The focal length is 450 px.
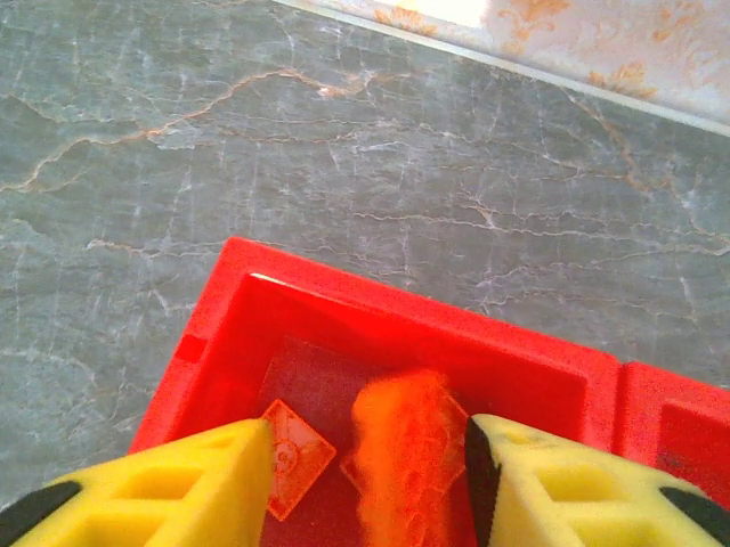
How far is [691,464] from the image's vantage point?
0.182 meters

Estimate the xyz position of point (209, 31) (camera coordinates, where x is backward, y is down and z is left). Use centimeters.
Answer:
(-26.3, -14.4, 8.9)

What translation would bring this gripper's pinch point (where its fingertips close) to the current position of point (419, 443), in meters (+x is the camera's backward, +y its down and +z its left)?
(-0.049, 0.019, -0.018)

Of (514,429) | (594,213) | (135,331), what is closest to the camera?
(514,429)

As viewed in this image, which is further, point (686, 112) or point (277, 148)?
point (686, 112)

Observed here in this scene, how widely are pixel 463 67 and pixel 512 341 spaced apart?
19.7 cm

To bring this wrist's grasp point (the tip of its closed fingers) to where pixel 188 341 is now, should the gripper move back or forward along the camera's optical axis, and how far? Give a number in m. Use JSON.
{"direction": "forward", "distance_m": 0.028}

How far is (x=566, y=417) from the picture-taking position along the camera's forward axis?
126 mm

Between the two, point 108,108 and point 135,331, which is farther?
point 108,108

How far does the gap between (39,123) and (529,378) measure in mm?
267

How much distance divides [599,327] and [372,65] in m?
0.187

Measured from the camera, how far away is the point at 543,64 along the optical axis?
27.4 cm

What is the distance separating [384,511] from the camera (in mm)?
130

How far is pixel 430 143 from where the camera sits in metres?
0.242

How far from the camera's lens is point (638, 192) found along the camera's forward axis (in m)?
0.238

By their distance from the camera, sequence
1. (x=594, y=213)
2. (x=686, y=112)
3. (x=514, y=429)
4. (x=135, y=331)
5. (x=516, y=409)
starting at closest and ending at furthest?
(x=514, y=429) → (x=516, y=409) → (x=135, y=331) → (x=594, y=213) → (x=686, y=112)

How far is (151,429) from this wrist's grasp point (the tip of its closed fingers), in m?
0.058

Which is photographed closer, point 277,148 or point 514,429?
point 514,429

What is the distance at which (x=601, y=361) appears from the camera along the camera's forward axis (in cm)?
12.5

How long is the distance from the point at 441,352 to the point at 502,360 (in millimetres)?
18

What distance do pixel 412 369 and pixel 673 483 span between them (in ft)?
0.352

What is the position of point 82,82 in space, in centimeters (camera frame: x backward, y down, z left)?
(-24.6, -10.6, 15.3)

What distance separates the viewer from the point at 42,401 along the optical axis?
0.188 metres

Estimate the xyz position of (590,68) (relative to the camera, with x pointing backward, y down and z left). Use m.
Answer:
(-0.274, -0.127, -0.142)

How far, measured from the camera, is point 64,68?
0.815 ft

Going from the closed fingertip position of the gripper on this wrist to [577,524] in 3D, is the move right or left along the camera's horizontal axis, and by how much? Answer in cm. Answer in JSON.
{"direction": "right", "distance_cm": 2.6}

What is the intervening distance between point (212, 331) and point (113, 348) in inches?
4.05
